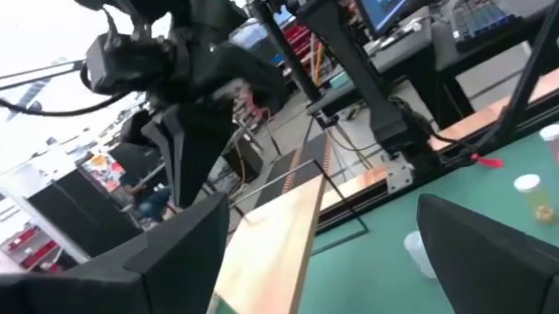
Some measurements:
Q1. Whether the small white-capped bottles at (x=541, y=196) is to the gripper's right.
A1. yes

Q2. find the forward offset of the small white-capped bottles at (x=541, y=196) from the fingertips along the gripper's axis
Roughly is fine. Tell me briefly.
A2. 25 centimetres in the pointing direction.

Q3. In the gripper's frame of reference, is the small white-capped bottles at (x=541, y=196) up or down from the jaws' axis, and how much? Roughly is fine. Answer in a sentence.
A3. Go 13 centimetres down.

